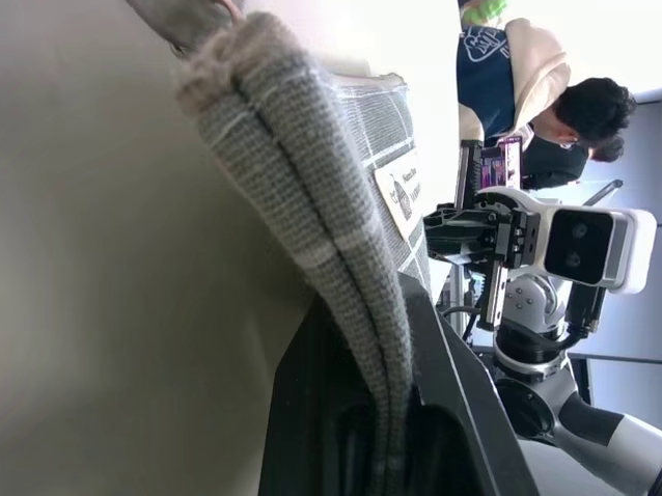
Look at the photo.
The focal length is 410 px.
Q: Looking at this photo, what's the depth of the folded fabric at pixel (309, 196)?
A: 56 mm
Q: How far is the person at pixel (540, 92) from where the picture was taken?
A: 1006 mm
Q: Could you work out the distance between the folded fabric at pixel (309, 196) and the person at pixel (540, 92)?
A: 1148 mm
